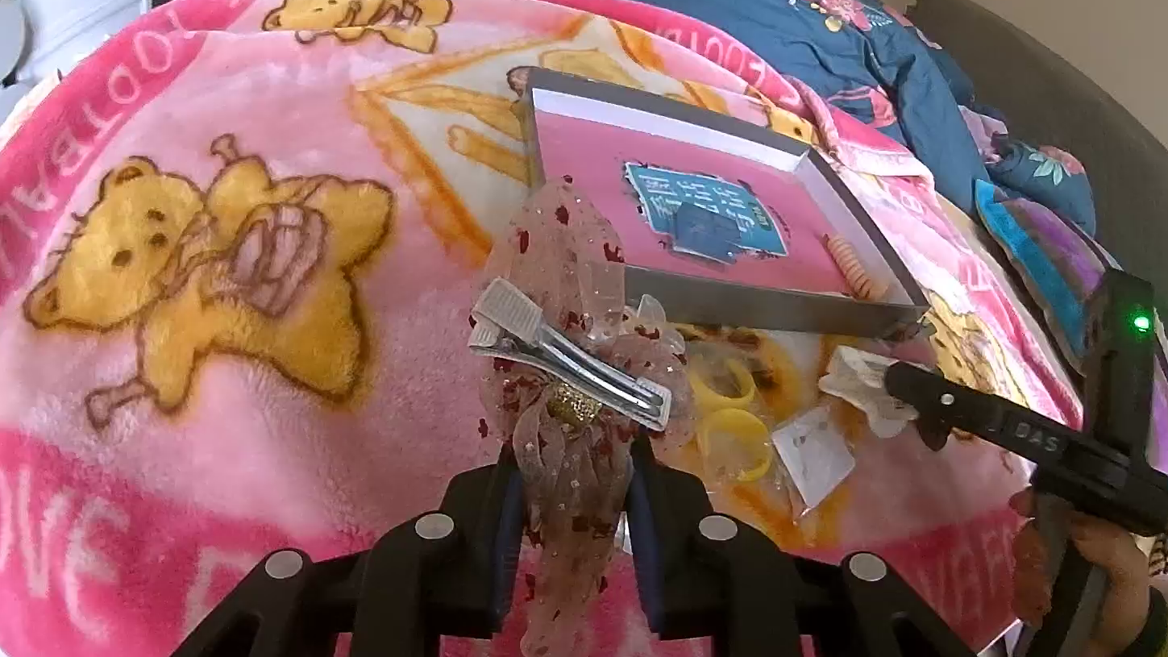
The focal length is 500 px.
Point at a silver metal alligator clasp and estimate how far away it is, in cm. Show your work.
Pixel: (575, 358)
Endpoints: (474, 305), (660, 431)
Size in pixels = sqrt((660 - 474)^2 + (431 - 305)^2) = 225 px
Real size ≈ 4.5 cm
Distance = focal length * real size / size in pixels = 500 * 4.5 / 225 = 10.0 cm
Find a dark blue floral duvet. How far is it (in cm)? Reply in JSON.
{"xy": [800, 3], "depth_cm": 57.3}
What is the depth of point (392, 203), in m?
0.27
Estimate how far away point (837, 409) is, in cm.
25.8
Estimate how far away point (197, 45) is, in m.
0.29
